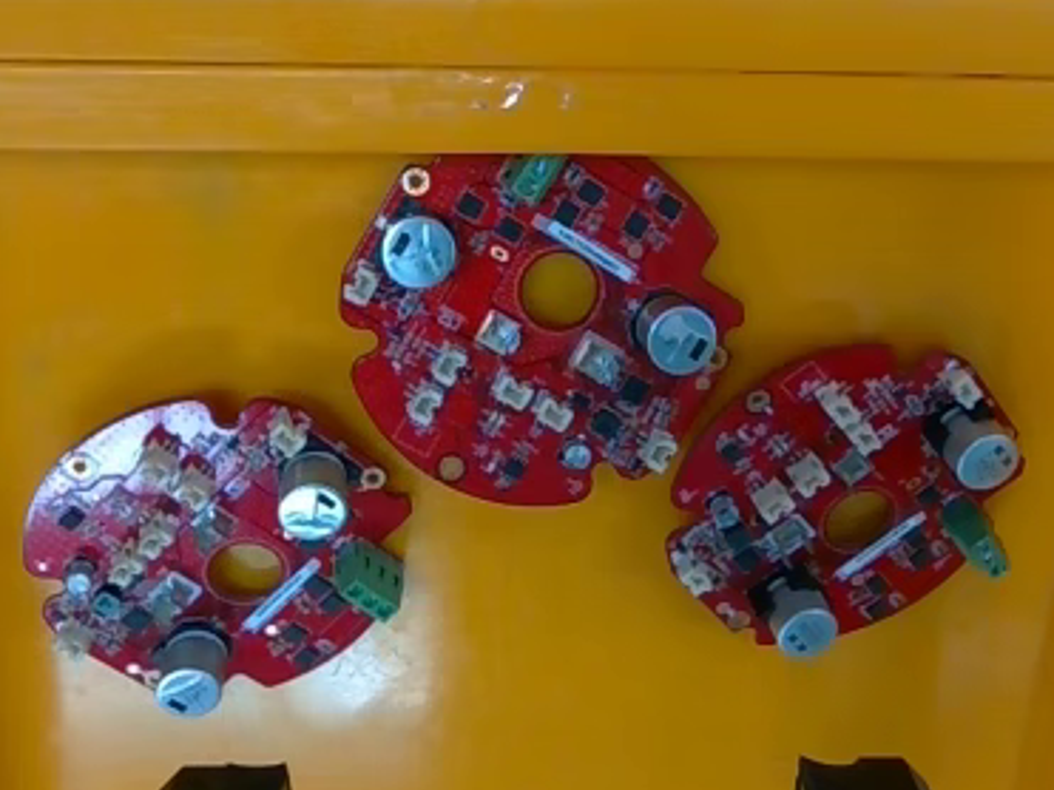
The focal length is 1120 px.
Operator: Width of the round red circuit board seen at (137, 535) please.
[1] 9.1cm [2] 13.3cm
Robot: [1] 9.1cm
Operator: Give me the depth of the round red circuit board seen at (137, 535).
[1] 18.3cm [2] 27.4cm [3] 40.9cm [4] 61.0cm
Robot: [2] 27.4cm
